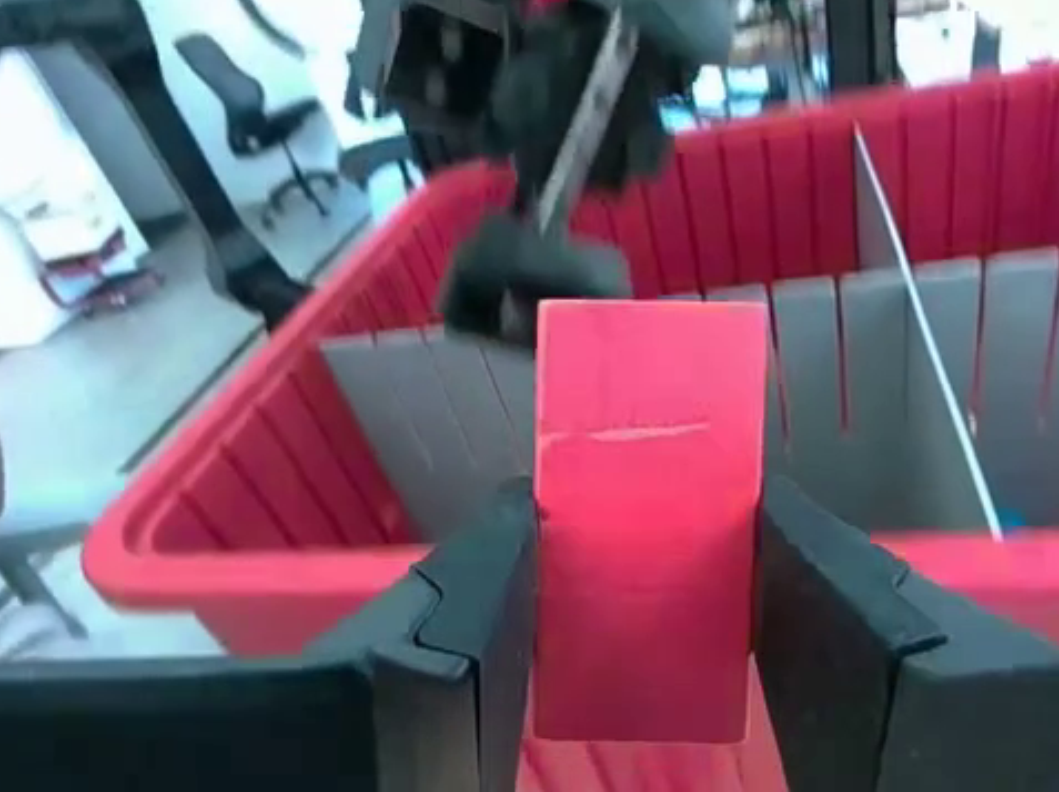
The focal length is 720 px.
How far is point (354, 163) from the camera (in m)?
3.23
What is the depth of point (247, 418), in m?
0.36
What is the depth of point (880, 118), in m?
0.48
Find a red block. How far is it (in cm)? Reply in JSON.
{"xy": [647, 362], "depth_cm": 9.8}
